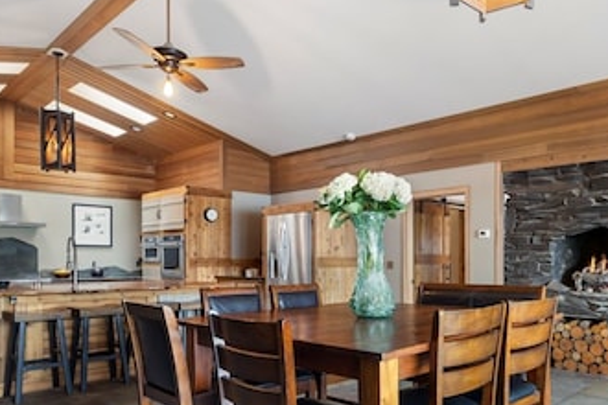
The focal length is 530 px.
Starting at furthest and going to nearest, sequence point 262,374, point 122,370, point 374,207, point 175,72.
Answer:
point 122,370, point 175,72, point 374,207, point 262,374

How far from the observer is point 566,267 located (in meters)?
5.05

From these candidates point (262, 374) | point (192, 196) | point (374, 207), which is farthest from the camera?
point (192, 196)

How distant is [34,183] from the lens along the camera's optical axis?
27.6 ft

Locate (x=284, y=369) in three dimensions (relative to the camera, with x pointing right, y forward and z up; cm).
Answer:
(-5, 156, -51)

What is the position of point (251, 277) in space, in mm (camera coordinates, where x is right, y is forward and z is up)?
(-752, 8056, -1163)

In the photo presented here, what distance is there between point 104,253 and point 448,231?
217 inches

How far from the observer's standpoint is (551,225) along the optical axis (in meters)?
4.92

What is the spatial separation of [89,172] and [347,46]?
548 centimetres

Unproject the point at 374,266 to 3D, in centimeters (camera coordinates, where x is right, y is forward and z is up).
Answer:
(36, 252, -32)

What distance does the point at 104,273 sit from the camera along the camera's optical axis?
28.9 feet

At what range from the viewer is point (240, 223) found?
8.07 m

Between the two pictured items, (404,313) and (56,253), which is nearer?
(404,313)

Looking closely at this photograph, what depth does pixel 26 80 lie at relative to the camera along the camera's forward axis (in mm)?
7224

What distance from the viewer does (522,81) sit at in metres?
4.84

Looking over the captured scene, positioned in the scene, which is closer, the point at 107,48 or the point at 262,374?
the point at 262,374

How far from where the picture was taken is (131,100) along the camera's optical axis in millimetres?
7419

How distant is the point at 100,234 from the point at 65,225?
1.73ft

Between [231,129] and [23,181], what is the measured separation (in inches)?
126

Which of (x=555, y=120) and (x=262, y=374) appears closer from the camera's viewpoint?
(x=262, y=374)

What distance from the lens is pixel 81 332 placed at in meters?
4.66

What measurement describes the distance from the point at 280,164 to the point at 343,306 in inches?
205

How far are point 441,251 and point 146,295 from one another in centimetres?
404
